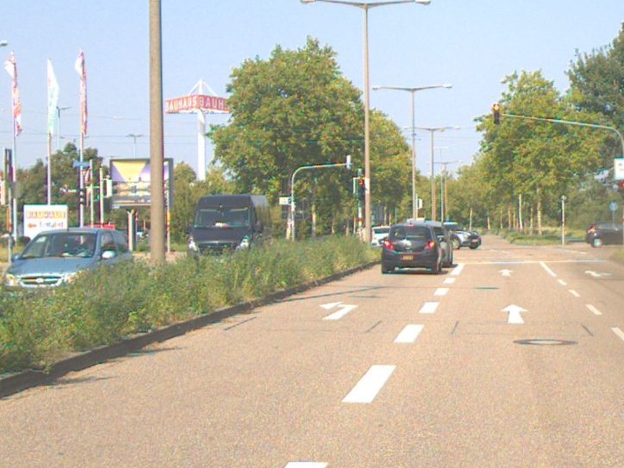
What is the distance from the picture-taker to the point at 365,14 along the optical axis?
57.3 metres

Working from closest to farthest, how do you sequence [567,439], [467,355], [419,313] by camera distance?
1. [567,439]
2. [467,355]
3. [419,313]

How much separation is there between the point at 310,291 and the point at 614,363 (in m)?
15.6

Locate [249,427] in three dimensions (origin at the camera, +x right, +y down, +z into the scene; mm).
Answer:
(-454, 1369, 10476)

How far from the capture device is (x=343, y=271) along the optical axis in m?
39.4

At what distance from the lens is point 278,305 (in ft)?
83.5

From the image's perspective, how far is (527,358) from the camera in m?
15.7

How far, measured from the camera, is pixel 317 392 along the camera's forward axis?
12.5 metres

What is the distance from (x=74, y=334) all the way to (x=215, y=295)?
7.58 meters

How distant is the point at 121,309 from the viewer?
51.8 ft

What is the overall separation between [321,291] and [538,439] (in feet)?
66.8

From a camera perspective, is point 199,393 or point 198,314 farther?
point 198,314

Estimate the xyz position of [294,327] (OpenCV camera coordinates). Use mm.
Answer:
(-244, 1266, 20086)

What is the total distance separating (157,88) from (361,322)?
463 centimetres

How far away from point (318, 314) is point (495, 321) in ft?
10.4

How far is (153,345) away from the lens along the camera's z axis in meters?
17.2

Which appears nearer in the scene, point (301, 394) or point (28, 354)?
point (301, 394)

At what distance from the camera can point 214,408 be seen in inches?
455

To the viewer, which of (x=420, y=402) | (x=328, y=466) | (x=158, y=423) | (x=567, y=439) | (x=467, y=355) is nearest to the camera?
(x=328, y=466)

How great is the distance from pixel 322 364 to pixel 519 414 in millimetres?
4172

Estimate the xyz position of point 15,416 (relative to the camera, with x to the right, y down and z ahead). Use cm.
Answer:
(-227, 135, 1122)

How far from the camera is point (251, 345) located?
17.3 metres

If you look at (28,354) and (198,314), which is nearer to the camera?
(28,354)
